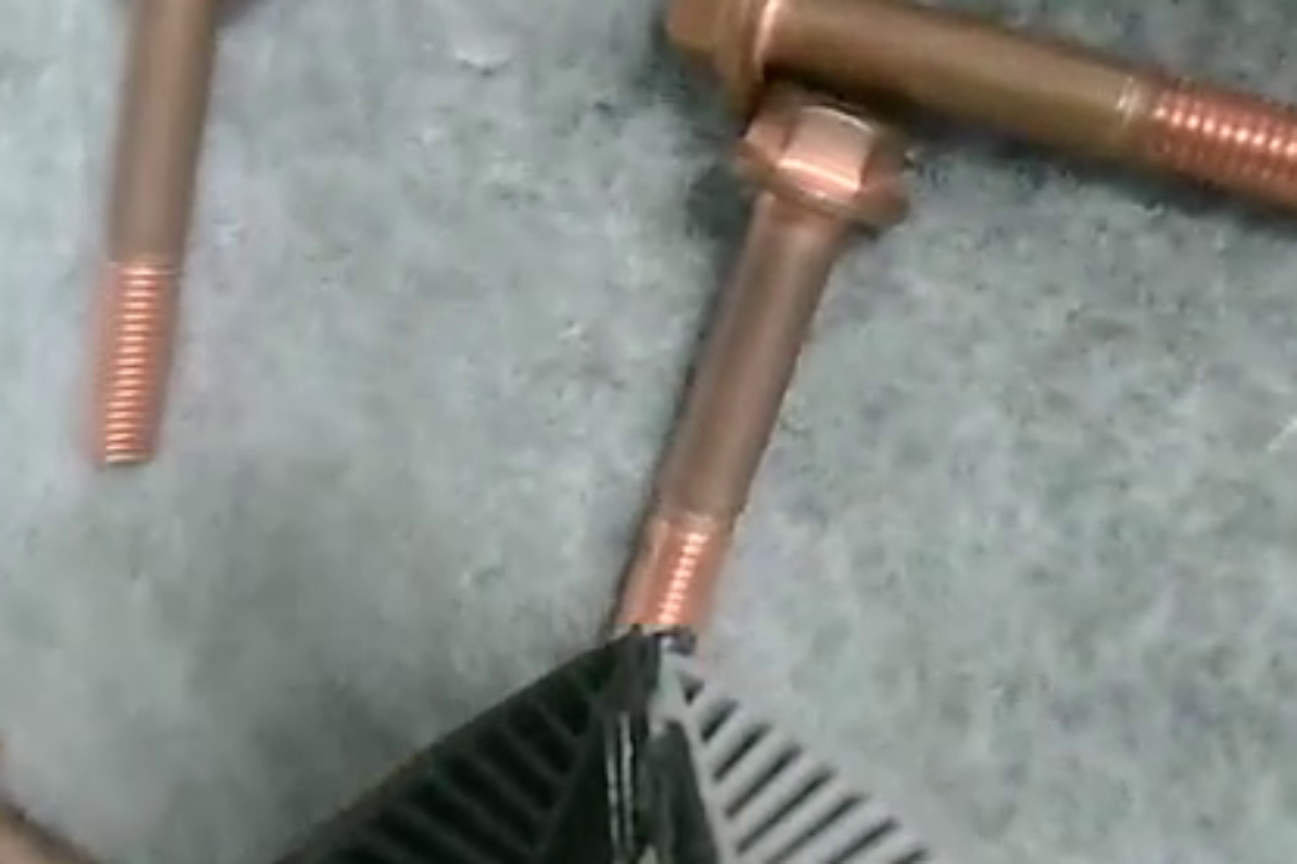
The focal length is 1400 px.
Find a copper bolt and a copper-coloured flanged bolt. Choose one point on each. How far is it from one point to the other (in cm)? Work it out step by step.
Copper bolt: at (824, 169), depth ≈ 14.0 cm
Copper-coloured flanged bolt: at (756, 14), depth ≈ 14.2 cm
Offset in the image plane ≈ 1.7 cm
Depth offset = 14.2 - 14.0 = 0.2 cm
Straight-line distance = sqrt(offset in the image plane^2 + depth offset^2) = sqrt(1.7^2 + 0.2^2) = 1.7 cm
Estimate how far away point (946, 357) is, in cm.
15.0
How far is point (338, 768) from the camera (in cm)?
18.7
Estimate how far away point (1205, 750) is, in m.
0.15
